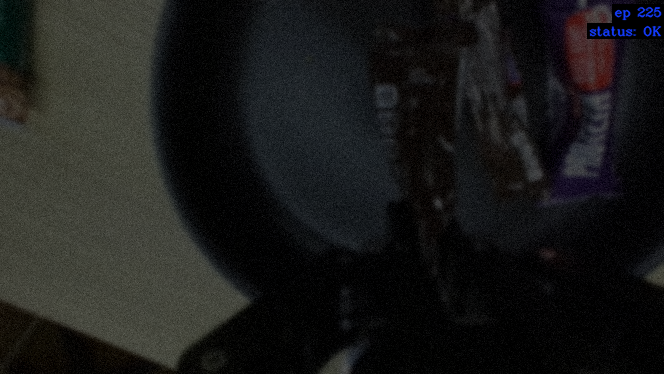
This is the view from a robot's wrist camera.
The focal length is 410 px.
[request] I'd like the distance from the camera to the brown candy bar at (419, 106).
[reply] 12.8cm
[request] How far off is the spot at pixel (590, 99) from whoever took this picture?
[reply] 19.8cm
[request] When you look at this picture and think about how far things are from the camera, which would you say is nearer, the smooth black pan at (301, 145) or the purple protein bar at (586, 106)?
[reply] the purple protein bar
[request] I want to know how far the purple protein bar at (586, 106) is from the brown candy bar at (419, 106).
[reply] 12.7cm
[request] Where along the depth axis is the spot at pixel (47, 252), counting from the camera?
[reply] 31.1cm
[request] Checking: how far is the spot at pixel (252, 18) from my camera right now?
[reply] 21.8cm
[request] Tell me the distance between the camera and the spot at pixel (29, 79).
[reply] 24.6cm
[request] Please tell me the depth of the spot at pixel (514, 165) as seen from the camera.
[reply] 22.7cm
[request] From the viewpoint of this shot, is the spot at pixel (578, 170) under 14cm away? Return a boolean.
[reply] false
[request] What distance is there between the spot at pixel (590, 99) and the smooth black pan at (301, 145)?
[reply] 15.9cm
